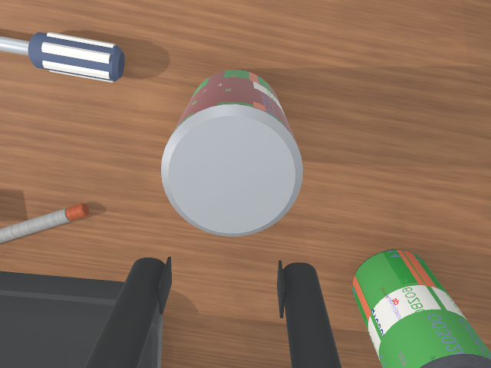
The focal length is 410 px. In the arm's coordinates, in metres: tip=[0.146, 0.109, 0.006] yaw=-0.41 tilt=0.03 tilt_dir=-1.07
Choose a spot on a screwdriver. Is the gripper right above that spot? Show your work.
Screwdriver: pixel (70, 55)
Spot straight below the gripper: (228, 200)
Error right in the image ≈ -0.104 m
Error up in the image ≈ 0.052 m
Image right, in the arm's axes = (cos(yaw), sin(yaw)) = (cos(-0.41), sin(-0.41)) = (0.917, -0.399)
Image up, in the arm's axes = (-sin(yaw), cos(yaw)) = (0.399, 0.917)
Move = error right * image right + error up * image up = -0.104 * (0.917, -0.399) + 0.052 * (0.399, 0.917) = (-0.075, 0.089) m
New position = tip + move = (0.146, 0.109) + (-0.075, 0.089) = (0.071, 0.198) m
Length of the move = sqrt((-0.075)^2 + 0.089^2) = 0.116 m
Lined up (within 0.02 m)? 0.116 >= 0.02, so no
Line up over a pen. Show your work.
Pen: pixel (44, 222)
Spot straight below the gripper: (228, 200)
Error right in the image ≈ -0.145 m
Error up in the image ≈ -0.075 m
Image right, in the arm's axes = (cos(yaw), sin(yaw)) = (cos(-0.41), sin(-0.41)) = (0.917, -0.399)
Image up, in the arm's axes = (-sin(yaw), cos(yaw)) = (0.399, 0.917)
Move = error right * image right + error up * image up = -0.145 * (0.917, -0.399) + (-0.075) * (0.399, 0.917) = (-0.163, -0.011) m
New position = tip + move = (0.146, 0.109) + (-0.163, -0.011) = (-0.017, 0.098) m
Length of the move = sqrt((-0.163)^2 + (-0.011)^2) = 0.163 m
Lined up before the move (within 0.02 m)? 0.163 >= 0.02, so no
